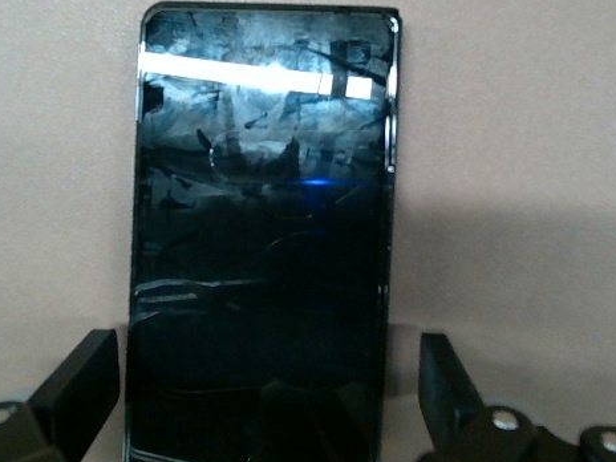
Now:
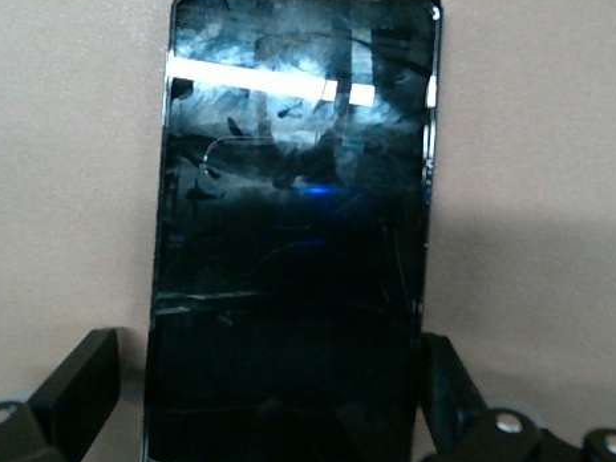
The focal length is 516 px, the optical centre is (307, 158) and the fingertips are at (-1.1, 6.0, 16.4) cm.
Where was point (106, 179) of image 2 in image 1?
[86, 190]
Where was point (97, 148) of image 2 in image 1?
[76, 159]
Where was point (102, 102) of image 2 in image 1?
[79, 116]
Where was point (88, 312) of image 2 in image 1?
[71, 317]
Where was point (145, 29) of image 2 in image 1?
[118, 45]
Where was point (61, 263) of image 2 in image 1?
[45, 270]
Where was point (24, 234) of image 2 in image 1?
[9, 243]
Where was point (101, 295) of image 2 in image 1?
[84, 300]
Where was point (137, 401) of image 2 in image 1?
[121, 400]
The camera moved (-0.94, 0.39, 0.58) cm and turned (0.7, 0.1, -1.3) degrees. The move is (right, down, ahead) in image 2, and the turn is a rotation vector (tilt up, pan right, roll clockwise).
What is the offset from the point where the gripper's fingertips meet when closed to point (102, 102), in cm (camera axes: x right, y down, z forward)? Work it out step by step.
Match in image 1: (79, 116)
Lens distortion: small, but the parallax is too slight for a reliable depth
Depth ≈ 14.8 cm
Right of the camera = (x - centre x) × depth / focal length = (102 - 307) × 14.8 / 516 = -5.9 cm
Down from the camera = (y - centre y) × depth / focal length = (102 - 158) × 14.8 / 516 = -1.6 cm
Offset = (right, down, depth) - fingertips = (-5.9, -1.6, 14.8) - (-1.1, 6.0, 16.4) = (-4.8, -7.6, -1.6) cm
Between the fingers? no
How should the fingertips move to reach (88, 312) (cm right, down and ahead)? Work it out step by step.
Match in image 1: (71, 317)
Lens distortion: small
Corrected for the turn = (71, 317) rotated by (-0.7, -0.1, 1.3) degrees = (65, 319)
Disparity in x = 65 - 88 = -23 px
Pixels from centre = 65 - 307 = -242 px
Depth = (focal length × move right - pixels from centre × move ahead) / disparity = (516 × (-0.94) - (-242) × 0.58) / (-23) = (-485.04 - (-140.36)) / (-23) = -344.68 / (-23) = 15.0 cm
Right of the camera = (x - centre x) × depth / focal length = (88 - 307) × 15.0 / 516 = -6.4 cm
Down from the camera = (y - centre y) × depth / focal length = (312 - 158) × 15.0 / 516 = 4.5 cm
Offset = (right, down, depth) - fingertips = (-6.4, 4.5, 15.0) - (-1.1, 6.0, 16.4) = (-5.3, -1.5, -1.4) cm
Between the fingers? no
